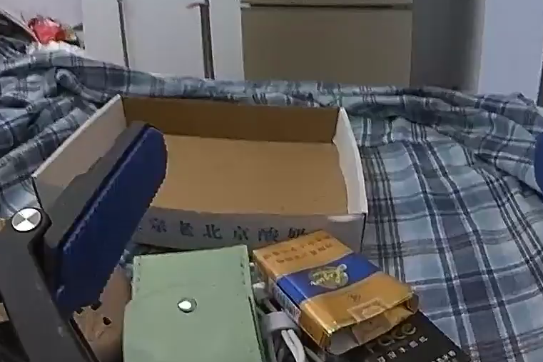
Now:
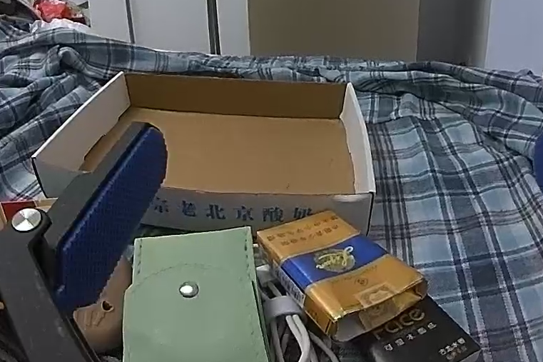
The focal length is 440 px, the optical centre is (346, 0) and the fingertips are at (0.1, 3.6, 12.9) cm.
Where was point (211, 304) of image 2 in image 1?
[208, 319]
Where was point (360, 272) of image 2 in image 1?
[353, 288]
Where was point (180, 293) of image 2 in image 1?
[179, 309]
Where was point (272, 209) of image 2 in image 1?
[268, 229]
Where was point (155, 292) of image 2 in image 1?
[155, 307]
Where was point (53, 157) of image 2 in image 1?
[51, 177]
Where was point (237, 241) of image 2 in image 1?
[234, 259]
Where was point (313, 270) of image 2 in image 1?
[308, 286]
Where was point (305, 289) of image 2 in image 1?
[299, 304]
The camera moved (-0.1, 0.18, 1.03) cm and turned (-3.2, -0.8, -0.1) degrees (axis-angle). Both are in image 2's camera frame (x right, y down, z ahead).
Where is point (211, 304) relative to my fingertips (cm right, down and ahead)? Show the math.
In image 1: (208, 319)
Lens distortion: too large to triangulate
Depth ≈ 16.5 cm
Right of the camera ≈ -6.4 cm
Down from the camera ≈ 14.5 cm
From the fingertips = (right, down, depth) - fingertips = (-6.4, 14.5, 16.5) - (0.1, 3.6, 12.9) = (-6.5, 10.9, 3.6) cm
Is that point where the fingertips would close? no
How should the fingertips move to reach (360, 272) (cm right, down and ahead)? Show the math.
In image 1: (353, 288)
Lens distortion: too large to triangulate
Depth ≈ 18.8 cm
Right of the camera ≈ 0.7 cm
Down from the camera ≈ 13.5 cm
From the fingertips = (right, down, depth) - fingertips = (0.7, 13.5, 18.8) - (0.1, 3.6, 12.9) = (0.6, 9.9, 5.9) cm
Is that point where the fingertips would close? no
